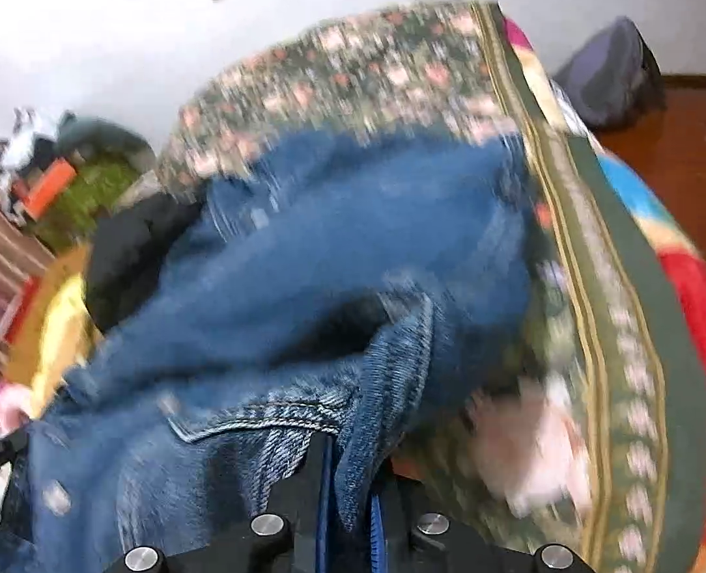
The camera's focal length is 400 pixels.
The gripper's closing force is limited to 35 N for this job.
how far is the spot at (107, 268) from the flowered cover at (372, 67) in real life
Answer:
22 inches
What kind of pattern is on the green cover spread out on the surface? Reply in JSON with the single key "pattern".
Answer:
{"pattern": "floral"}
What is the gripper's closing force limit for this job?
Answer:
35 N
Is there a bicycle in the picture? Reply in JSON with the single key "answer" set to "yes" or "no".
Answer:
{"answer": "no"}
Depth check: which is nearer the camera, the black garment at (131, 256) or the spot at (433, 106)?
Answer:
the black garment at (131, 256)
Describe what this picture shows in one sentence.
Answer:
A gripper is holding part of a blue denim garment lying on a green floral cover, with other fabric items and a grey object around it.
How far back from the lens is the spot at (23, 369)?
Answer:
29 inches
